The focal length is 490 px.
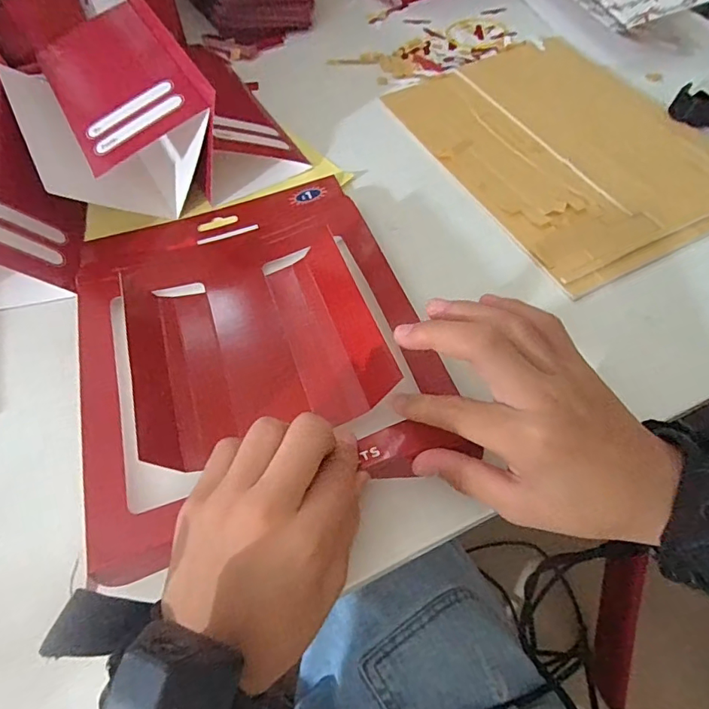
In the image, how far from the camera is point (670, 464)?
210mm

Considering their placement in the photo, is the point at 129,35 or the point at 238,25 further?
the point at 238,25

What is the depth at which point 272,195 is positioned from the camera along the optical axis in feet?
1.238

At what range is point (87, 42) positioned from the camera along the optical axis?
0.434 meters

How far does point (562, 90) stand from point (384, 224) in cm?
21.8

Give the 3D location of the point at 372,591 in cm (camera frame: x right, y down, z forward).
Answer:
(1.2, 16.4, 33.7)

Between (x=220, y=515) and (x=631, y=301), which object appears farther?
(x=631, y=301)

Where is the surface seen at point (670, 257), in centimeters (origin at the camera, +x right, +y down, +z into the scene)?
(21.1, -6.5, 32.4)

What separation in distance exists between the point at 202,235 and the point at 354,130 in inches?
6.43

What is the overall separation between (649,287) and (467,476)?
0.192 metres

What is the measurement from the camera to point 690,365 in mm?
289

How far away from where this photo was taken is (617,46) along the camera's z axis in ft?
1.528

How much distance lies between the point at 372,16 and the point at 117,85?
27.4 centimetres

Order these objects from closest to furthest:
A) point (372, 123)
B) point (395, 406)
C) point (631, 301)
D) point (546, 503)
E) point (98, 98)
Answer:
point (546, 503) < point (395, 406) < point (631, 301) < point (372, 123) < point (98, 98)

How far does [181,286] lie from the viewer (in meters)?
0.318

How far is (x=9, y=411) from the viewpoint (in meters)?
0.288

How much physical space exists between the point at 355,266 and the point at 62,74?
356 millimetres

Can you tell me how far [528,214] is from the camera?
1.140ft

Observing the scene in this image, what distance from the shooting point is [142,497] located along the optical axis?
23.9 cm

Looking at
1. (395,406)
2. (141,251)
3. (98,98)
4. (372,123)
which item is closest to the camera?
(395,406)

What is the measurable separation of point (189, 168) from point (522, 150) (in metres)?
0.257

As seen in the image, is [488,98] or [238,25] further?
[238,25]

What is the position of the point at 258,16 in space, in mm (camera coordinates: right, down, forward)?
(-97, -341, 491)
